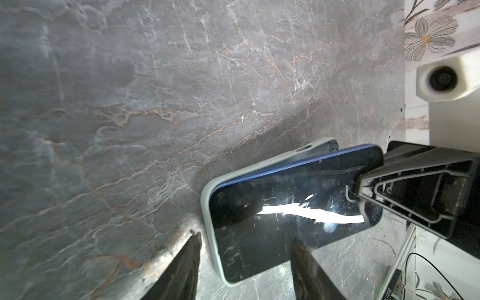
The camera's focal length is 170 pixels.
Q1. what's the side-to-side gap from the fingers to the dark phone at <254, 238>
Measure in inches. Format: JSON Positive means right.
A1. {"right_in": 0.3}

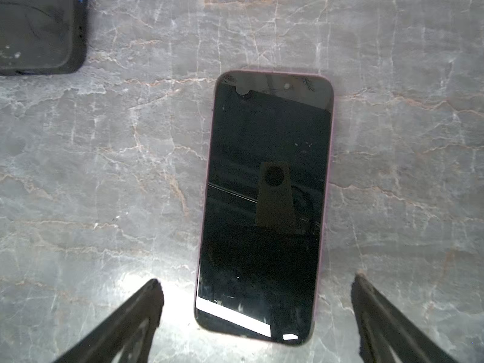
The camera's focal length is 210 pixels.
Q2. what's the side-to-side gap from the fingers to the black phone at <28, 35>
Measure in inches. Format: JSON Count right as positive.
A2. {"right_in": -5.8}

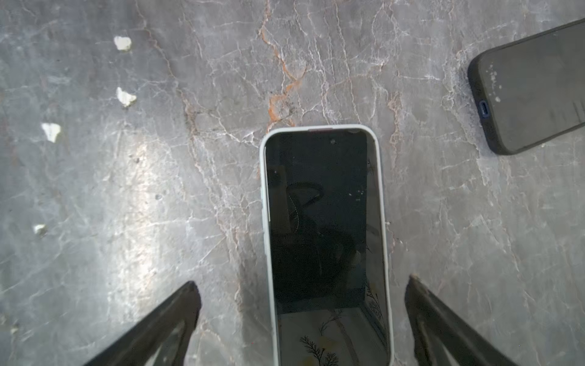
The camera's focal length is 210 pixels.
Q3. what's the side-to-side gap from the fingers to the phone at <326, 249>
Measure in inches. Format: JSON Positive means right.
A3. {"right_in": 0.7}

